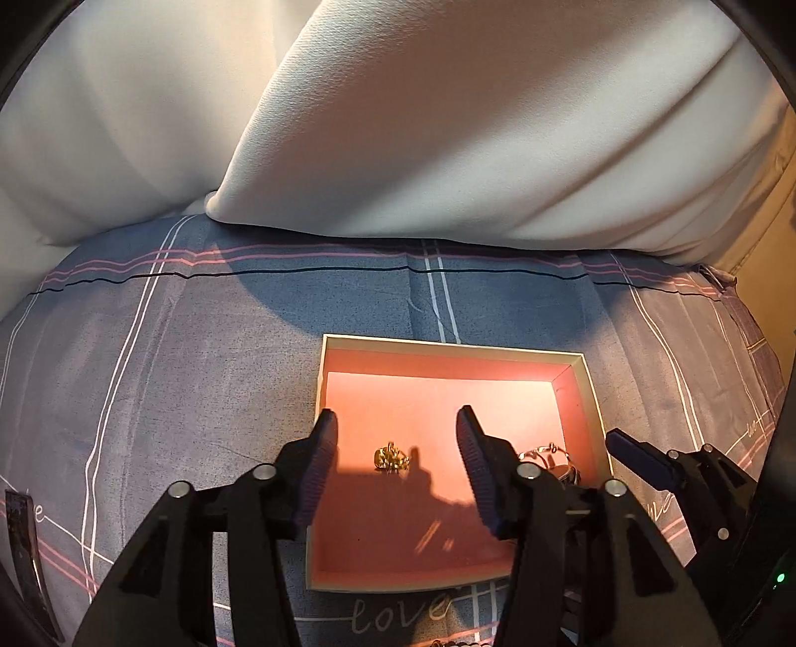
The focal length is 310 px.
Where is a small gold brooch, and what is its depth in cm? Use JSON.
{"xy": [391, 458], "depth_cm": 19.4}
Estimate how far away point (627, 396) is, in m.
0.240
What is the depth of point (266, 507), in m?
0.066
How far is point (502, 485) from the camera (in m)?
0.076
